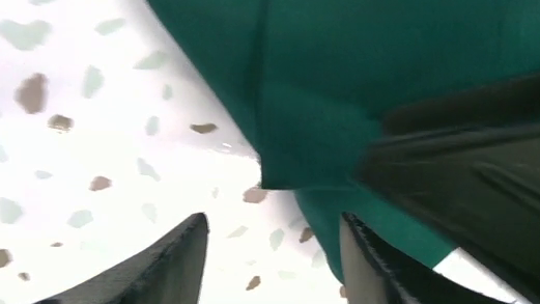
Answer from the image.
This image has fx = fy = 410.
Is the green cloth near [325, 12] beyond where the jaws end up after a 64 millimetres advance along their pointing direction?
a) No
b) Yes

b) Yes

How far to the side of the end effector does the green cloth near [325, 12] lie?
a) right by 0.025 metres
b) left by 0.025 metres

a) right by 0.025 metres

